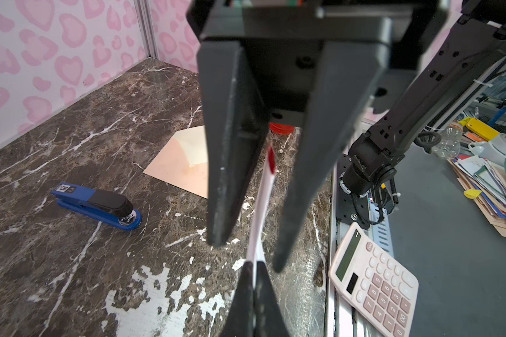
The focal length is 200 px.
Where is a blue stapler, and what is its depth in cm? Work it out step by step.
Location: (104, 206)
Edges: (56, 187), (141, 219)
Span in pixels = sqrt((141 - 56)^2 + (219 - 187)^2) = 91 px
Actual span: about 15.3 cm
Depth = focal length * actual span / span in pixels = 200 * 15.3 / 91 = 33.6 cm
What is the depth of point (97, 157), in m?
0.443
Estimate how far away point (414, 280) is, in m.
0.355
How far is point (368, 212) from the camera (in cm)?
45.5
